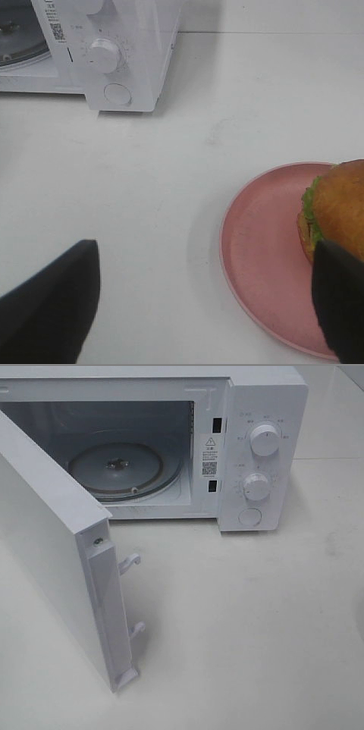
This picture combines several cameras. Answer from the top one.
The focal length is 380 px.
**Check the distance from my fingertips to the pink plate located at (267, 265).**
Roughly 0.270 m.

